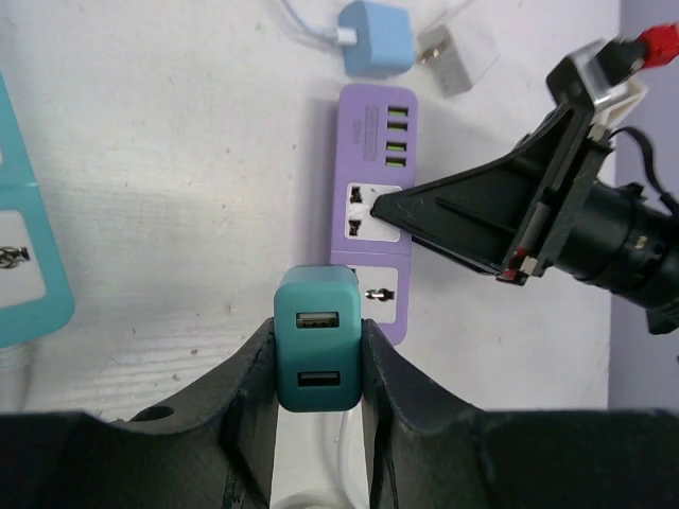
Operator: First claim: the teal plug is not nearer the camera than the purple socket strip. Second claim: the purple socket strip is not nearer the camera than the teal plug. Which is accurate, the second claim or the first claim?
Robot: the second claim
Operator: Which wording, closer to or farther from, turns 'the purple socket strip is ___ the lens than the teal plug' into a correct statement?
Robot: farther from
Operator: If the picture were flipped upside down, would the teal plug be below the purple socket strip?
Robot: no
